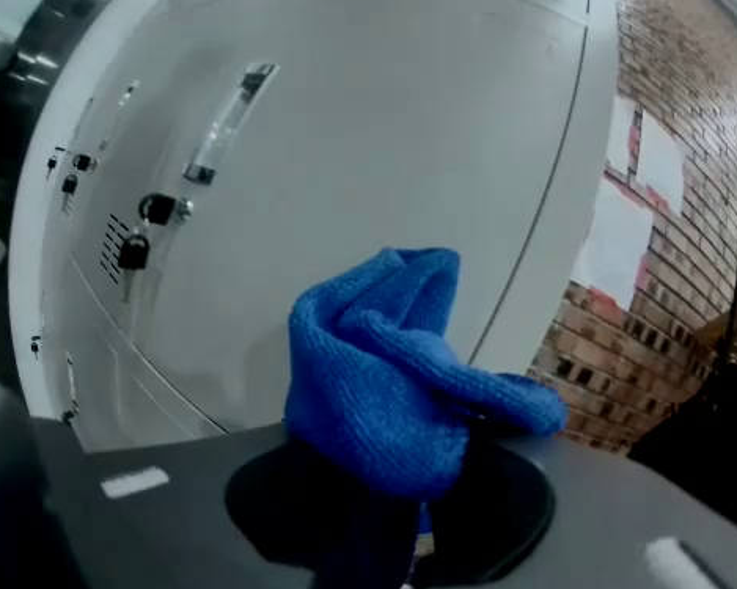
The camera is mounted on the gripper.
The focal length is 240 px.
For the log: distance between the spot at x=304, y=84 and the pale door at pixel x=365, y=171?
That's roughly 8.5 cm.
